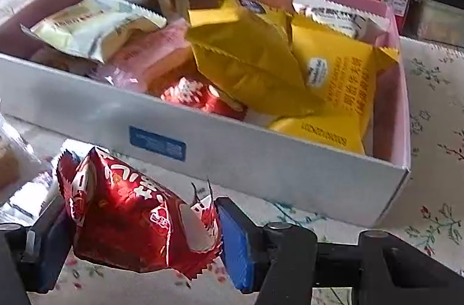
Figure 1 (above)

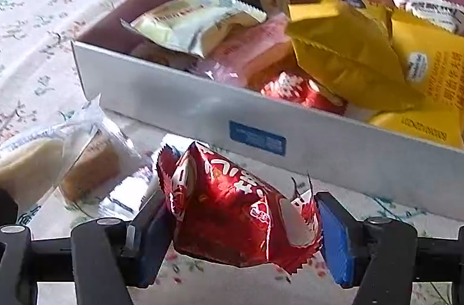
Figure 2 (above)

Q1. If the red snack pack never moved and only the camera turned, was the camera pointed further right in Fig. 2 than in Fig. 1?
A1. no

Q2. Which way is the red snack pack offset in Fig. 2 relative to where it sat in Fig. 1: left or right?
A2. right

